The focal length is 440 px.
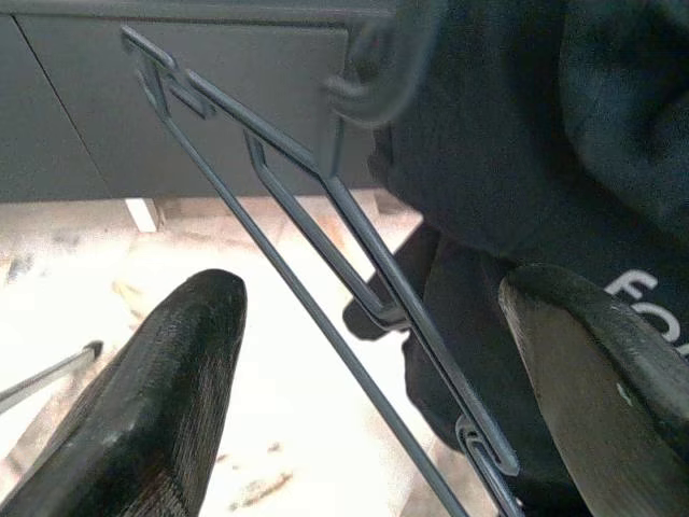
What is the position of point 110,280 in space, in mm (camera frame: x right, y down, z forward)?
(-482, 48, 878)

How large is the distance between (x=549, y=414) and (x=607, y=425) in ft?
0.055

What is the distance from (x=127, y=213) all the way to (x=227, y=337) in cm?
100.5

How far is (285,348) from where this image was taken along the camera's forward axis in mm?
858

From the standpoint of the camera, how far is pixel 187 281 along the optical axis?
3.38 inches

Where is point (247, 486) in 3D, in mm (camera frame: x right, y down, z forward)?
(-170, 386, 727)

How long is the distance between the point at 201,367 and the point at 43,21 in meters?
0.582

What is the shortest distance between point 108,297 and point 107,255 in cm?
9.8

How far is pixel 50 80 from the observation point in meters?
0.540

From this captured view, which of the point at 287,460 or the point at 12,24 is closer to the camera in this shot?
the point at 12,24

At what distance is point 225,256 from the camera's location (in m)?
0.943

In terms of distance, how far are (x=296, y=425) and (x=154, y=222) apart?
515 mm

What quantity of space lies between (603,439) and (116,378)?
7.4 cm

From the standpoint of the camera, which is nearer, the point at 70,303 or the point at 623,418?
the point at 623,418

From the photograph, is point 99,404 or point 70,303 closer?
point 99,404

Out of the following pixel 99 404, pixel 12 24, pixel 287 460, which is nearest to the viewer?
pixel 99 404

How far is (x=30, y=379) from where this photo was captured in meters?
0.631

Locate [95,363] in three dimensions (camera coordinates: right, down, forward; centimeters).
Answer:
(-46.5, 19.6, 79.5)

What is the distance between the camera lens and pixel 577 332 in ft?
0.235

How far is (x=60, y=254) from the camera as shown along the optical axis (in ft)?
2.923

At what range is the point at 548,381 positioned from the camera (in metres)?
0.083

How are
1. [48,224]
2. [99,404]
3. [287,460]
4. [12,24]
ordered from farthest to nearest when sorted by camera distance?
[48,224] > [287,460] > [12,24] > [99,404]

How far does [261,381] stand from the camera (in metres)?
0.818
